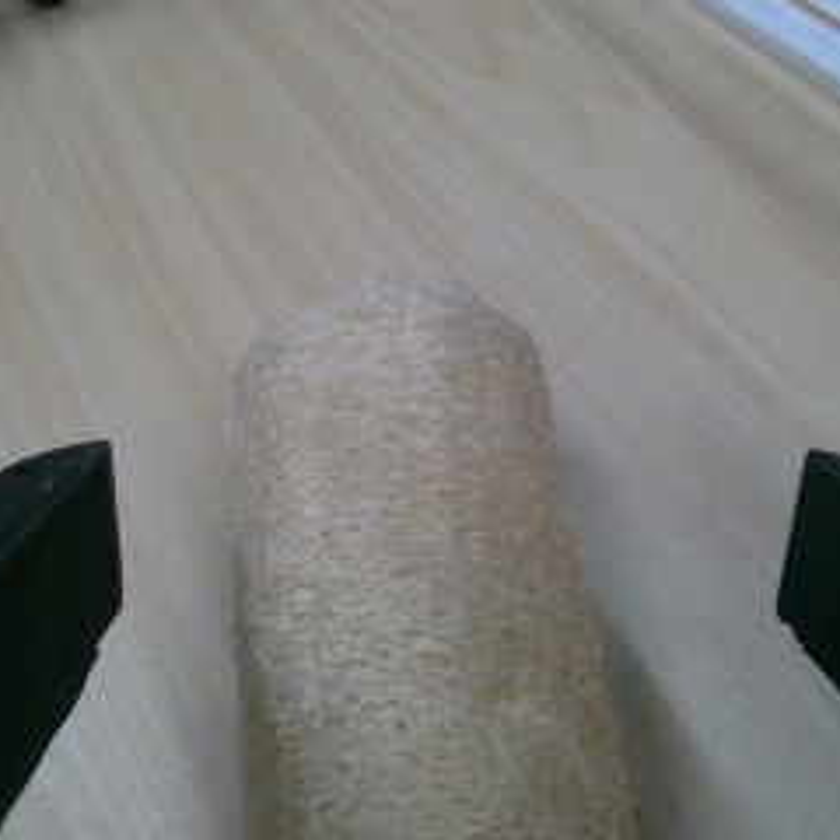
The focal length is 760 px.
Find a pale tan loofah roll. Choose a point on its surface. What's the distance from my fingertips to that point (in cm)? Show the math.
Where the fingertips would meet: at (433, 464), depth ≈ 11.2 cm
Pale tan loofah roll: at (432, 726), depth ≈ 8.1 cm
Forward = object depth - fingertip depth = 8.1 - 11.2 = -3.1 cm
Right of the fingertips ≈ -0.3 cm
Down from the fingertips ≈ 2.6 cm
Distance = √(forward² + right² + down²) = √((-3.1)² + (-0.3)² + 2.6²) = 4.1 cm
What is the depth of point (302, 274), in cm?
17.2
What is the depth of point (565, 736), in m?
0.086
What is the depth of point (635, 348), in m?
0.157
